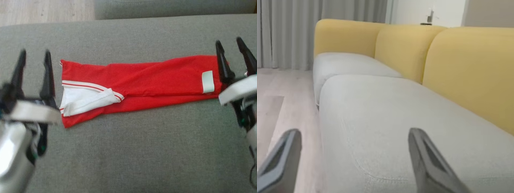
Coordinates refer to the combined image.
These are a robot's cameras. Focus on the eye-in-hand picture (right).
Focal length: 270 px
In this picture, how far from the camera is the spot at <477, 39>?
1242 mm
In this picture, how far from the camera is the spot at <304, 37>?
3463 mm
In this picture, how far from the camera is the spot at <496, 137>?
806 mm
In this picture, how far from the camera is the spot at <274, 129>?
1511 mm
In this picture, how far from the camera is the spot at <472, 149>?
692 mm
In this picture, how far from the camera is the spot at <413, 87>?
1366 mm
